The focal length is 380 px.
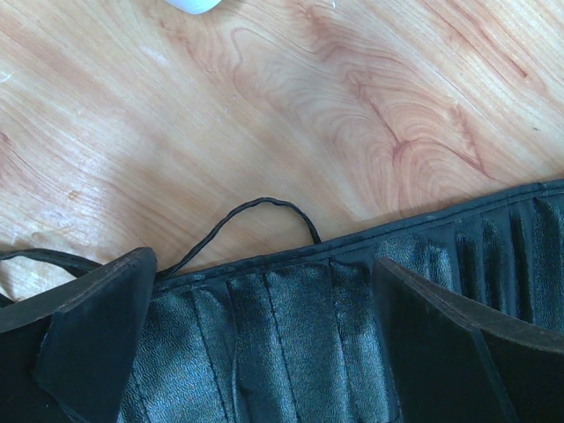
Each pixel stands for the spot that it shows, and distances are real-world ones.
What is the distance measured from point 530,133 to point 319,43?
105 mm

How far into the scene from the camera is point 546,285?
184 millimetres

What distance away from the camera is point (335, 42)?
0.494 feet

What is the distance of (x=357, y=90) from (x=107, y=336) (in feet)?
0.41

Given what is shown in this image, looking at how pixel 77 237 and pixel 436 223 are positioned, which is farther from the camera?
pixel 436 223

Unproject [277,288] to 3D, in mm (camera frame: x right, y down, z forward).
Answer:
(-2, 33, 161)

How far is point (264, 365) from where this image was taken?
16.4 cm

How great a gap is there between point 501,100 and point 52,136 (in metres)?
0.18

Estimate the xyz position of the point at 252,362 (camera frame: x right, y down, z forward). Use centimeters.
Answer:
(-1.3, 6.5, 16.3)

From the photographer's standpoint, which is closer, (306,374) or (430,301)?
(430,301)

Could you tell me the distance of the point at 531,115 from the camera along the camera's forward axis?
174 mm

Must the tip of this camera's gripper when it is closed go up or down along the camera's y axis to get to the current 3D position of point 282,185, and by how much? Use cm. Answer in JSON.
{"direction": "up", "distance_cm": 3.1}

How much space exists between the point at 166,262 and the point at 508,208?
15.3 cm

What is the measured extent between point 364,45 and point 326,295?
0.342 ft

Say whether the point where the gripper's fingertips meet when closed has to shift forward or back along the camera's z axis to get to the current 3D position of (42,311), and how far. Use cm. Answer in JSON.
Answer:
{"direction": "back", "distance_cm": 6.8}

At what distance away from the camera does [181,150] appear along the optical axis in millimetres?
145

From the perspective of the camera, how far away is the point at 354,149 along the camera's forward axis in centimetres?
16.0

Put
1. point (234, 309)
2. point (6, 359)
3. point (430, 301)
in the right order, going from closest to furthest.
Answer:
point (6, 359), point (430, 301), point (234, 309)

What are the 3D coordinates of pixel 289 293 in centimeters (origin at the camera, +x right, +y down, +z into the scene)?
(0.3, 3.5, 16.2)

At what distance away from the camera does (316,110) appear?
15.4cm

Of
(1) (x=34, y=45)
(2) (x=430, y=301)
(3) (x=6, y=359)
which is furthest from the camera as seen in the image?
(1) (x=34, y=45)

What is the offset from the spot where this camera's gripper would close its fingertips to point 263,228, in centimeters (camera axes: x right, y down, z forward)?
(0.0, -1.3, 0.8)

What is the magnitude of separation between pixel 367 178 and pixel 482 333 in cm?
9.4

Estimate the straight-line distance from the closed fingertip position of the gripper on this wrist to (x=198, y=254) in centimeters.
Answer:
2.7

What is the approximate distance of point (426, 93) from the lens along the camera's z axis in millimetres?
162

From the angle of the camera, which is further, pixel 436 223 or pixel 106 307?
pixel 436 223

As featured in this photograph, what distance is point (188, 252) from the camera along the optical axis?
15.2cm
